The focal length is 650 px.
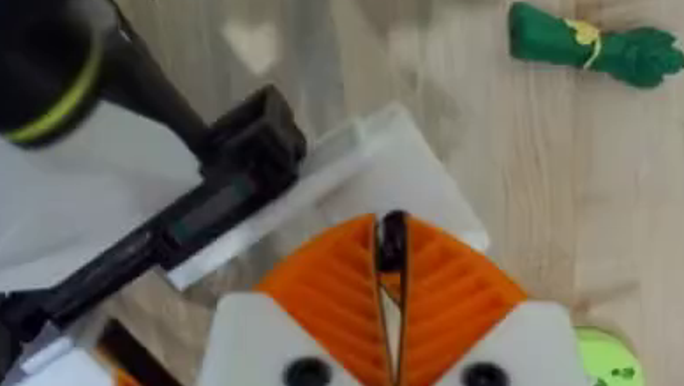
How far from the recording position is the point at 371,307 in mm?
164

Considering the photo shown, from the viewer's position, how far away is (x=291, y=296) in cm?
16.6

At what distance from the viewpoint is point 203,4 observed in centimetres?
35.7

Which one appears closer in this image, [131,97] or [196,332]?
[131,97]

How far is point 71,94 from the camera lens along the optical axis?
84mm

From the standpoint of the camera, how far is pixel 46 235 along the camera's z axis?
0.156m

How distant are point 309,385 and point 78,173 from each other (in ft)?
0.221

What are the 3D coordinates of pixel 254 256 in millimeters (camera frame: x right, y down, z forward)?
(-54, 40, 405)

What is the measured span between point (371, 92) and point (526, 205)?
122mm

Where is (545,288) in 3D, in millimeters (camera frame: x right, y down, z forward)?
(135, 63, 420)

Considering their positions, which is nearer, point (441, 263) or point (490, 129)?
point (441, 263)

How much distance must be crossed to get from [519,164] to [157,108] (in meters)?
0.258

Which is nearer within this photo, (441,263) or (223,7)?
(441,263)

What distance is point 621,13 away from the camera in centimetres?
36.7

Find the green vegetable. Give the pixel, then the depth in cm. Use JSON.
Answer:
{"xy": [596, 48], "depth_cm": 34.9}

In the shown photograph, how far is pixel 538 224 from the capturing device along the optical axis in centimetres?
40.6

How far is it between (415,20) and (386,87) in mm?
40

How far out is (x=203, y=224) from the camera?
0.187 m
